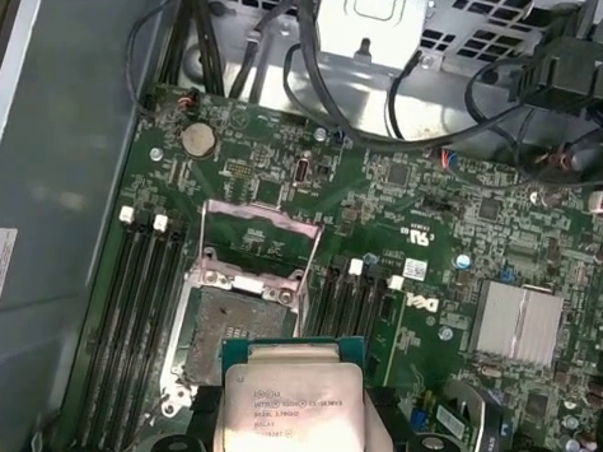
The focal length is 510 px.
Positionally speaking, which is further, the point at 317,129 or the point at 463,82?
the point at 463,82

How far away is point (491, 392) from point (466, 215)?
0.104m

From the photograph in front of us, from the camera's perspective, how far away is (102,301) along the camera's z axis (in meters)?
0.297

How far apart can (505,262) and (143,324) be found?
0.720 feet

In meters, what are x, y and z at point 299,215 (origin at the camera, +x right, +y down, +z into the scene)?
(-0.001, -0.006, 0.306)

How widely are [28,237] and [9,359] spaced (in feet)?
0.192

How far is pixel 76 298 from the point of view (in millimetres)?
281

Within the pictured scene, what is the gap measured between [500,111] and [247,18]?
17.5 centimetres

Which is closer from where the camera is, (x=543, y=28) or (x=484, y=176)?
(x=543, y=28)

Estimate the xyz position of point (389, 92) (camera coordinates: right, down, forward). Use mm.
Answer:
(55, -83, 317)

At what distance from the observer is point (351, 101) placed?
0.325m

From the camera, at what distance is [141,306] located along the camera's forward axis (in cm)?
29.4

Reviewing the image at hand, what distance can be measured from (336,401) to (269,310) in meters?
0.146

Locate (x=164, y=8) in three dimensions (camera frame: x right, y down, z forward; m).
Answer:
(-0.079, -0.125, 0.281)

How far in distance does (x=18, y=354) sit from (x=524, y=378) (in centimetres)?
27.7

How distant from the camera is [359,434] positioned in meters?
0.156

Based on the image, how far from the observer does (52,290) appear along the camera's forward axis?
0.246m

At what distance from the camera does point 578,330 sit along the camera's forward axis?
31.1 centimetres

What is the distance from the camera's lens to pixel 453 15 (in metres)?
0.275

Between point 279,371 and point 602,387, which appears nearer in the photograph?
point 279,371

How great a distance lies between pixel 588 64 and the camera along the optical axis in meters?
0.241

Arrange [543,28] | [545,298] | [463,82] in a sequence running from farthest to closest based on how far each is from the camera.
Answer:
[463,82]
[545,298]
[543,28]

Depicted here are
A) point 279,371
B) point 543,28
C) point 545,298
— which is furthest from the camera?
point 545,298
